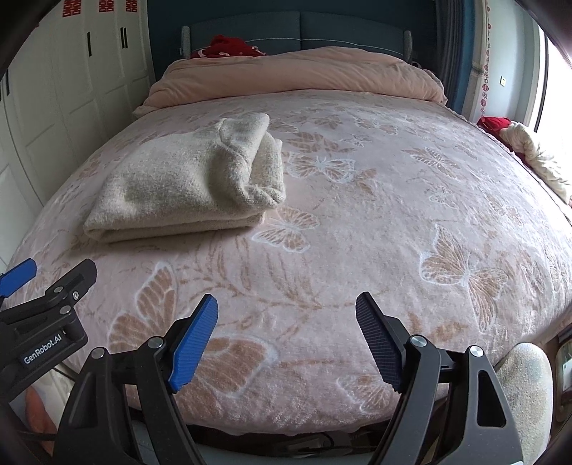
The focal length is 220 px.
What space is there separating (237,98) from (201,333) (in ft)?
2.912

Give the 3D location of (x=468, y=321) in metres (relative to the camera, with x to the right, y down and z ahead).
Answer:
(0.170, 0.076, 0.143)

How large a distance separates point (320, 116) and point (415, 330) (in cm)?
55.7

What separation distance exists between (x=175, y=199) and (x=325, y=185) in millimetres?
184

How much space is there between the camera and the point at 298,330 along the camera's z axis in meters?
0.158

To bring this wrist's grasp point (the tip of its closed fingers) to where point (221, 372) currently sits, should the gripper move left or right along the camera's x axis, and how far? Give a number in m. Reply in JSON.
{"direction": "left", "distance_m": 0.047}

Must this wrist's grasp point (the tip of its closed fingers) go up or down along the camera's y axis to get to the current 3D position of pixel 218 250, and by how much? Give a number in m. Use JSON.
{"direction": "up", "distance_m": 0.027}

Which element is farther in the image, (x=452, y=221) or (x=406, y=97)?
(x=406, y=97)

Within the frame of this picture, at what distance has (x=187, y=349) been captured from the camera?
0.074 m

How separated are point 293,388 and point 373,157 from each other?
0.363 meters

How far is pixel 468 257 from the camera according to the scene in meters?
0.188

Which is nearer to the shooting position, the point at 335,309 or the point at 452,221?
the point at 335,309

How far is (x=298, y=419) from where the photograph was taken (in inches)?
4.41

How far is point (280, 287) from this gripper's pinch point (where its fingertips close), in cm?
5.4

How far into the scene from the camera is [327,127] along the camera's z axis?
456mm

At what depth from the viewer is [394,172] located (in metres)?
0.308

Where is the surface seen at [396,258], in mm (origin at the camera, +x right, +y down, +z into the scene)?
(108, 18, 197)

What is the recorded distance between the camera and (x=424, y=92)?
0.937 meters

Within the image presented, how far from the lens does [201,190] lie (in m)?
0.208

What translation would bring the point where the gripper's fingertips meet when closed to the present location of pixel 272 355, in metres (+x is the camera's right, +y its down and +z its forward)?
(-0.010, 0.046, 0.016)

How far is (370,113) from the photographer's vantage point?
0.577 m

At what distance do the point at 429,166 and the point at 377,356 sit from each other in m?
0.409

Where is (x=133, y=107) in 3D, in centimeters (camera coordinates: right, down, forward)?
(-123.7, -107.7, 124.3)

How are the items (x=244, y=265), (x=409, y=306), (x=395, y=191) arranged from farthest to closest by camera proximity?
(x=395, y=191)
(x=244, y=265)
(x=409, y=306)

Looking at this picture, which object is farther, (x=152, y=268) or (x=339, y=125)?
(x=339, y=125)

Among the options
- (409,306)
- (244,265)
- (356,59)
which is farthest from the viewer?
(356,59)

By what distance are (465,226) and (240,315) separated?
288 millimetres
